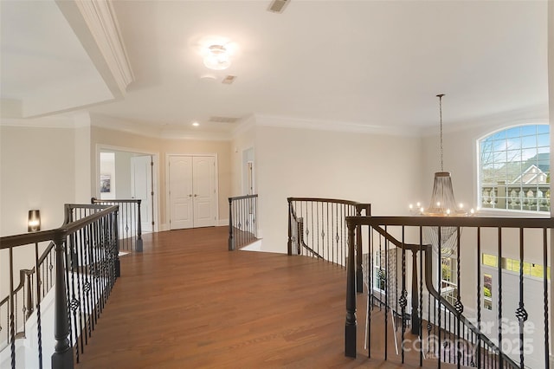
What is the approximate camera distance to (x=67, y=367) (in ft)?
6.33

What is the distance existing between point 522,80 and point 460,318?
4.42m

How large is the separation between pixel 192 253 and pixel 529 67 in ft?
20.3

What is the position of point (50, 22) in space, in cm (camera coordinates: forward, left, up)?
(274, 222, 159)

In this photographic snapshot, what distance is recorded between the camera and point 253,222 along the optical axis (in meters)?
6.60

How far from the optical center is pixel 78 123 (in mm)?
6016

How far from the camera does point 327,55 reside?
3.52 meters

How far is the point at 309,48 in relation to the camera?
331 centimetres

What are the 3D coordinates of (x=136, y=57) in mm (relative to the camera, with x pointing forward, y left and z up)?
(3490, 1752, 1580)

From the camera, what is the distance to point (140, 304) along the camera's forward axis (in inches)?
126

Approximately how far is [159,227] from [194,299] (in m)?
5.17

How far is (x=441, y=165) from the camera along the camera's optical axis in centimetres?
796

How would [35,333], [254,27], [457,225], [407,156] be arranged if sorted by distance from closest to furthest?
[457,225]
[254,27]
[35,333]
[407,156]

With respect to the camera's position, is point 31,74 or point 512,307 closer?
point 31,74

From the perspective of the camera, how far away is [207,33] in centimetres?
295

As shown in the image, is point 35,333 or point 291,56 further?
point 35,333

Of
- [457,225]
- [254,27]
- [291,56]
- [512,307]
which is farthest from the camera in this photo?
[512,307]

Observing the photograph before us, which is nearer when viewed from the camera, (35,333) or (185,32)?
(185,32)

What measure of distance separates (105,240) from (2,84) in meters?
3.45

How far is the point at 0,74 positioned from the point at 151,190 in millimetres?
4274

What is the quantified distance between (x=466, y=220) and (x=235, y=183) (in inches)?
279

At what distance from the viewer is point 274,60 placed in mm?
3605

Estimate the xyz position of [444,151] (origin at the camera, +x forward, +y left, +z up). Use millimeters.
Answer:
(7973, -4767, 948)
